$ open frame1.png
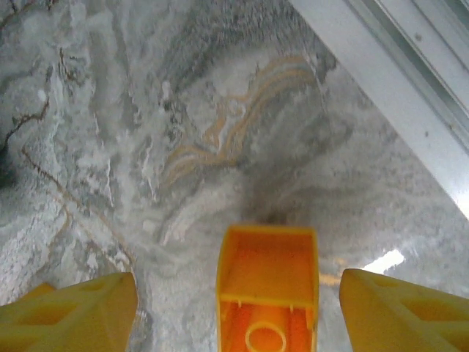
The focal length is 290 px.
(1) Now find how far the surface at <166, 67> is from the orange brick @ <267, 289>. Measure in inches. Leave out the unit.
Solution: 3.8
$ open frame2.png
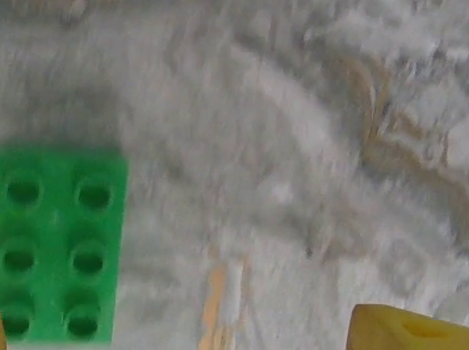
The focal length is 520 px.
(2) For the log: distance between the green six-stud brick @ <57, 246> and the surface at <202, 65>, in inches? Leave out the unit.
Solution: 2.5
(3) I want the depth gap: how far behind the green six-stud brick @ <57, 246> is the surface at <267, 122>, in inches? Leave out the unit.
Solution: 1.2
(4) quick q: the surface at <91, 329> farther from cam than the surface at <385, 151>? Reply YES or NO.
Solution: NO
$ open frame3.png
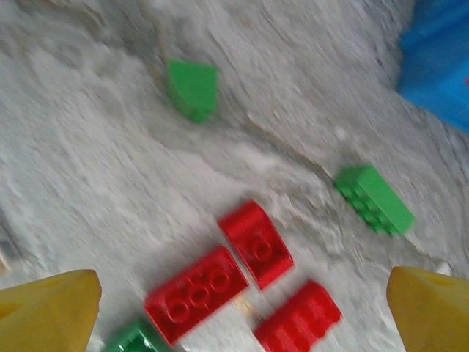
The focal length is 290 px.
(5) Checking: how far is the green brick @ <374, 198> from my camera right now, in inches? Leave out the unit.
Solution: 8.7
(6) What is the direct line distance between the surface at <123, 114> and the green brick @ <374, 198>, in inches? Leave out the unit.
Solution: 7.7
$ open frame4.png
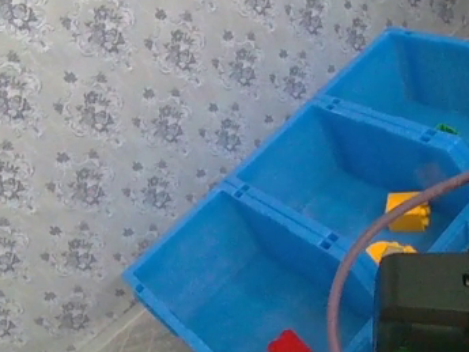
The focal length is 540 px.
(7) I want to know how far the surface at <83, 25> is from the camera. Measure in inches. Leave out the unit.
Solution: 21.9
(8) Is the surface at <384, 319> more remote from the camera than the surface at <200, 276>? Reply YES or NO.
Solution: NO
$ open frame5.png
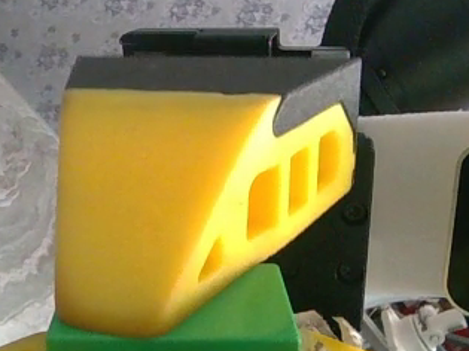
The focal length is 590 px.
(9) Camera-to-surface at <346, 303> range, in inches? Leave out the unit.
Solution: 6.1
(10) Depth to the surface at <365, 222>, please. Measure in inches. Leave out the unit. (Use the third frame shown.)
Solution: 10.1
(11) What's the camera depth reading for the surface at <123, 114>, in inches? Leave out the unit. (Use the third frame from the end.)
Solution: 7.8
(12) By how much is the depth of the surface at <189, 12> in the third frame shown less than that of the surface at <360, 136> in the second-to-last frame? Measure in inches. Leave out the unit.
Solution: 15.4
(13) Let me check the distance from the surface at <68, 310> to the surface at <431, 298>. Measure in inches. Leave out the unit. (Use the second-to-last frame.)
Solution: 20.4
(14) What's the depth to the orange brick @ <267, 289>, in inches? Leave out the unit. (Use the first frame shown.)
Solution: 3.6
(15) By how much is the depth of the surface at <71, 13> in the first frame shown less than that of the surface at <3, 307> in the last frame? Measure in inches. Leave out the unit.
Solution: 16.6
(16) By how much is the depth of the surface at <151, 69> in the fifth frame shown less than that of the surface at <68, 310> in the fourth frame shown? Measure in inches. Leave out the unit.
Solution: 22.6
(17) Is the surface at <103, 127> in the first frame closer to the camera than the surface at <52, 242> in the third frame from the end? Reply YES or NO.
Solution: YES
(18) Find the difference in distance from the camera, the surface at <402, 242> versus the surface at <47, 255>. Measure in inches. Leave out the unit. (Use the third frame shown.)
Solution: 3.4
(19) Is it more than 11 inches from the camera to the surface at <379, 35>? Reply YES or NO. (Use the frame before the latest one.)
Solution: YES
